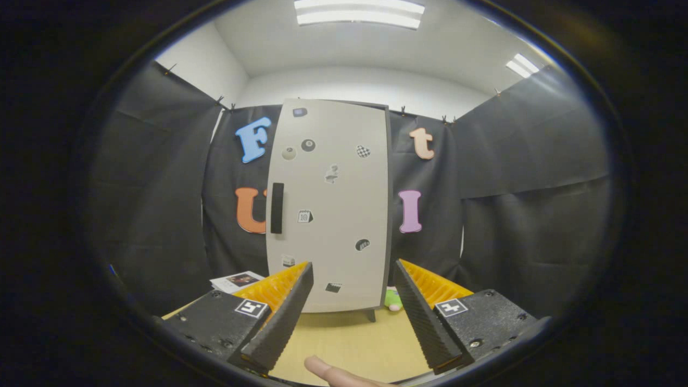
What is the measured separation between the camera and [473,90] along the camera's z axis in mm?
1609

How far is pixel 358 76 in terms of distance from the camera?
1578 millimetres

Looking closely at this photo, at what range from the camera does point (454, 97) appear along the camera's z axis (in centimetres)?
153.4

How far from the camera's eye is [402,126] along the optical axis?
47.90 inches

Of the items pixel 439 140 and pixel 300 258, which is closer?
pixel 300 258

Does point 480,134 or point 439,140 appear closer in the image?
point 480,134

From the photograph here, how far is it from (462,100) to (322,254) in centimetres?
240.1

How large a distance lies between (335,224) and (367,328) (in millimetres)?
475

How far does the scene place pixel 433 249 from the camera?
42.11 inches

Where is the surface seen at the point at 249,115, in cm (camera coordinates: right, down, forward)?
(-72.5, -69.0, 109.9)

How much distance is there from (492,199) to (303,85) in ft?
6.812

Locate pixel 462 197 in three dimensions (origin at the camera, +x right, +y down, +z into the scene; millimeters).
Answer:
(879, 29, 1111)

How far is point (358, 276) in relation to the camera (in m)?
0.482

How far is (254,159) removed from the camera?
104.8 cm

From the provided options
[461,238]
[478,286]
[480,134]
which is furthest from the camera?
[461,238]

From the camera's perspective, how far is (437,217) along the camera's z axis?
110.9 centimetres

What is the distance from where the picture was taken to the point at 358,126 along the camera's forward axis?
0.545 m

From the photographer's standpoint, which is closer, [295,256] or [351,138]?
[295,256]

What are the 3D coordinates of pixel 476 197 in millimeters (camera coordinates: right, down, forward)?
(901, 20, 972)

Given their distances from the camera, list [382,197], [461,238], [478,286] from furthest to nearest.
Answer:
[461,238] → [478,286] → [382,197]

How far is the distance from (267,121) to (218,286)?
1197mm

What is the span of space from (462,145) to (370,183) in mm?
1108

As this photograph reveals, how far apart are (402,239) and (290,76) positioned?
7.344ft
